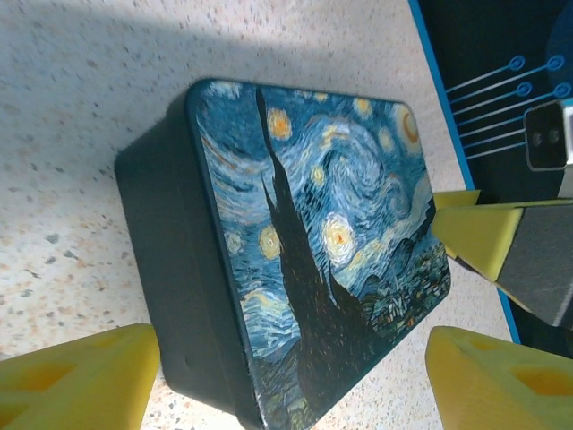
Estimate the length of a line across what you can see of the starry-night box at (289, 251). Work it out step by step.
Real size ~ 12.6 cm
Edge pixels: (251, 83), (325, 410)
Size in pixels = sqrt((325 - 251)**2 + (410 - 83)**2) = 335 px
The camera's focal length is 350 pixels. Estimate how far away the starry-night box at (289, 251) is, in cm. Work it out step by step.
Distance from the camera = focal length * real size / size in pixels = 350 * 12.6 / 335 = 13.2 cm
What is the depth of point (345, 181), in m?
0.162
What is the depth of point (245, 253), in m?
0.116
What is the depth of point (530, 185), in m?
0.515
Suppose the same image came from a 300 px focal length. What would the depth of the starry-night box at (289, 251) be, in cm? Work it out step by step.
Distance from the camera = focal length * real size / size in pixels = 300 * 12.6 / 335 = 11.3 cm
